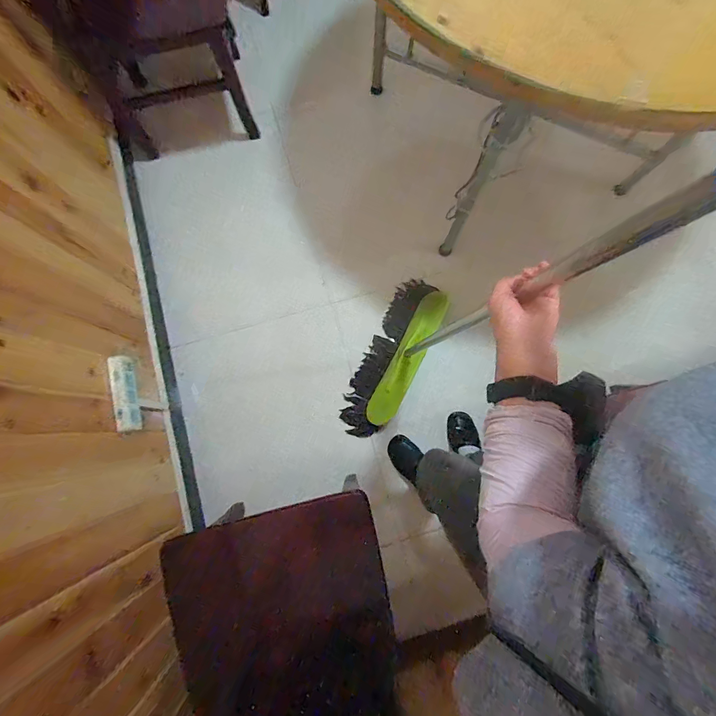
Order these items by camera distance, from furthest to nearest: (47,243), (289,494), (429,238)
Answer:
(429,238) → (289,494) → (47,243)

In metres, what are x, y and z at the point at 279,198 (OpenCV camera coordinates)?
(-0.322, -0.652, 1.538)

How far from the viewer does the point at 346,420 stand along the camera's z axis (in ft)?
4.01

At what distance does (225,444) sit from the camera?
1159 millimetres

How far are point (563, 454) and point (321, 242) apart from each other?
134.6 cm

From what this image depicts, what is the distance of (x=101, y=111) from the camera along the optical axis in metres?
1.19

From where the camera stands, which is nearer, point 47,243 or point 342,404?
point 47,243

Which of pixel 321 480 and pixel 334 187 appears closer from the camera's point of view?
pixel 321 480

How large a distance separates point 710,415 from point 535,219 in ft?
4.16

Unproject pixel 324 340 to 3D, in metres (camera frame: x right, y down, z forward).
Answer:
(-0.111, -0.059, 1.251)

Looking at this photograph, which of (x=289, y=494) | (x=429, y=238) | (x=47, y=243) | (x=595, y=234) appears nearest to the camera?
(x=47, y=243)

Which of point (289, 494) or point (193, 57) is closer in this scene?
point (289, 494)

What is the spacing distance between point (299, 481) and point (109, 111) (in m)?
1.32

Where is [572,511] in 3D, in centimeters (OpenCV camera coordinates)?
(17.6, 12.6, 30.9)

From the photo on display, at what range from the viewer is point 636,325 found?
48.67 inches

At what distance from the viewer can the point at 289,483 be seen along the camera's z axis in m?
1.16

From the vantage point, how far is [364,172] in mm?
1641

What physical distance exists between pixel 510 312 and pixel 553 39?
0.56m

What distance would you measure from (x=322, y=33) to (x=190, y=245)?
1.02 meters

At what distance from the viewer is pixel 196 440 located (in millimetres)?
1148

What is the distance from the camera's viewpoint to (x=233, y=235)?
1454 mm

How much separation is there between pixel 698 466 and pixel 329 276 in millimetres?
1291

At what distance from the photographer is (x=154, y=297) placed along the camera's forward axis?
1.20m
